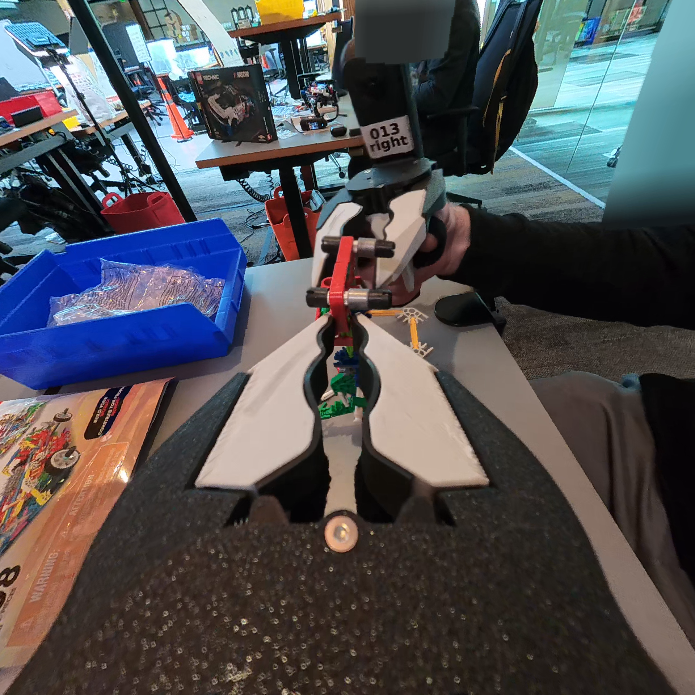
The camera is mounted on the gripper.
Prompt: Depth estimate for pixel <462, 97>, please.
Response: 1320 mm

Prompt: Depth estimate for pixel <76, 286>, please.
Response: 486 mm

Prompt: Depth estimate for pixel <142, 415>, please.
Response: 324 mm

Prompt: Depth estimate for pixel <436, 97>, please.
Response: 1272 mm

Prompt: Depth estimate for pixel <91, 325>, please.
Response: 315 mm

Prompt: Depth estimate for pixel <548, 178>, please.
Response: 2270 mm

